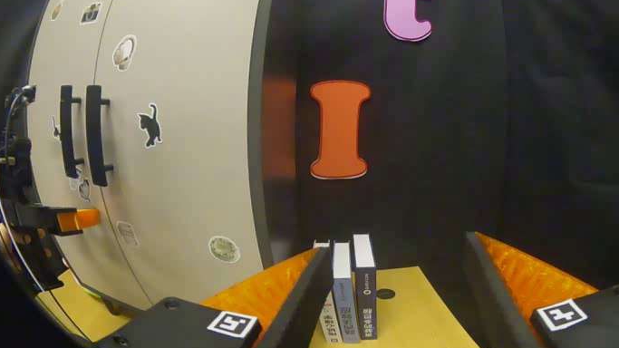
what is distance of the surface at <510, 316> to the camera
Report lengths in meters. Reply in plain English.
About 0.066 m.
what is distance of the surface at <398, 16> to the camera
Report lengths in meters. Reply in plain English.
About 0.716 m.
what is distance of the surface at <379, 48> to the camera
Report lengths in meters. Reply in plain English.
About 0.746 m.
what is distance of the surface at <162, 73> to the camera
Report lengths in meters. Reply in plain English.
About 0.316 m.
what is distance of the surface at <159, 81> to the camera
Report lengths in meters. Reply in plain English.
About 0.319 m.
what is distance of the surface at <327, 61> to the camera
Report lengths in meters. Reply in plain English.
About 0.768 m.
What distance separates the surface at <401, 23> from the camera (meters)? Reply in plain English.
Somewhere near 0.720 m.
